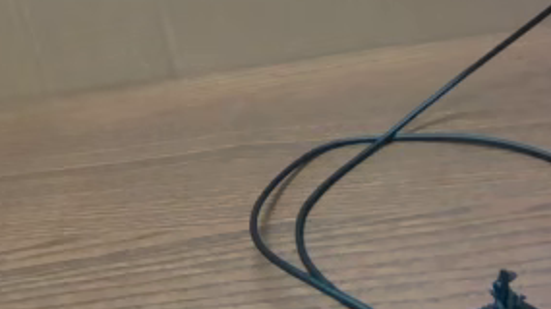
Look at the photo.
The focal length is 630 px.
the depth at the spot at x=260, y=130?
Approximately 20.6 in
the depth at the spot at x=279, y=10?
Approximately 23.8 in
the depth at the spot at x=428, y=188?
Approximately 16.7 in
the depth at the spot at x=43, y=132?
Approximately 23.2 in
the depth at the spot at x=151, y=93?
Approximately 24.4 in
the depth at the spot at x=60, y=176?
Approximately 20.0 in
